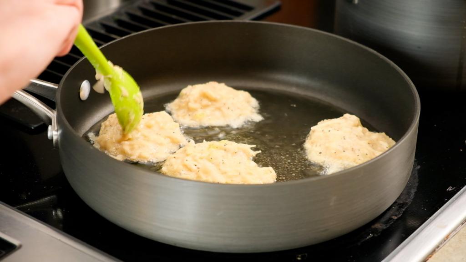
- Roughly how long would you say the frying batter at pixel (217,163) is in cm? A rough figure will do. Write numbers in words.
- nine centimetres
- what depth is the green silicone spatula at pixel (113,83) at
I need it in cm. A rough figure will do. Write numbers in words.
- seventy-five centimetres
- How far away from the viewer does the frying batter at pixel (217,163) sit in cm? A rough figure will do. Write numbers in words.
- seventy-six centimetres
